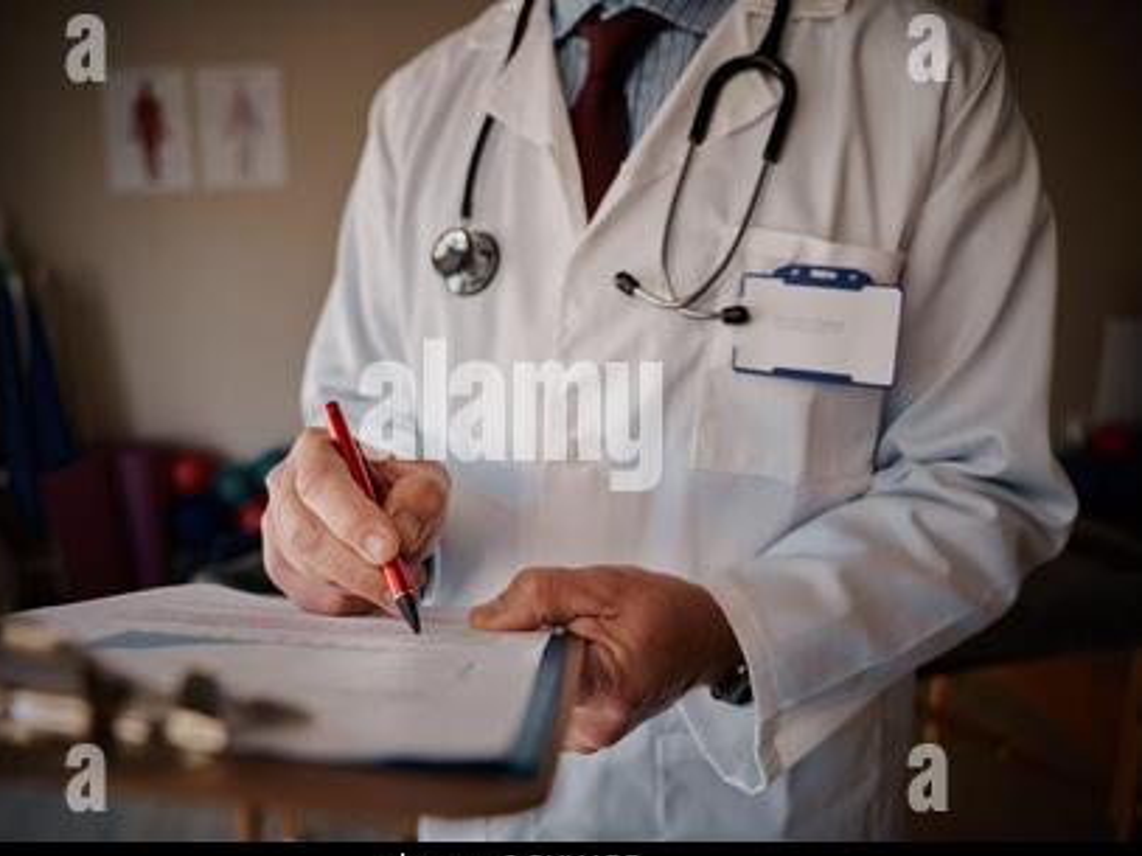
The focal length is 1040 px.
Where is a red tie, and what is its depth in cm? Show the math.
Location: (607, 96)
Edges: (590, 214), (627, 9)
Size in the image = √((627 − 590)² + (214 − 9)²) = 208 px
Physical size ≈ 14.2 cm
Distance = focal length × physical size ÷ size in the image = 1040 × 14.2 ÷ 208 = 71.0 cm
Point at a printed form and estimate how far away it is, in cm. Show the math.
Location: (321, 672)
Edges: (23, 616), (523, 705)
Size in the image = √((523 − 23)² + (705 − 616)²) = 508 px
Physical size ≈ 21.0 cm
Distance = focal length × physical size ÷ size in the image = 1040 × 21.0 ÷ 508 = 43.0 cm
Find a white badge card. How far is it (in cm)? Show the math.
Location: (820, 326)
Edges: (739, 326), (899, 332)
Size in the image = √((899 − 739)² + (332 − 326)²) = 160 px
Physical size ≈ 9.7 cm
Distance = focal length × physical size ÷ size in the image = 1040 × 9.7 ÷ 160 = 63.0 cm
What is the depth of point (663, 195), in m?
0.672
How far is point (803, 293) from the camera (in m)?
0.636
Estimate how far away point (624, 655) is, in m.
0.509
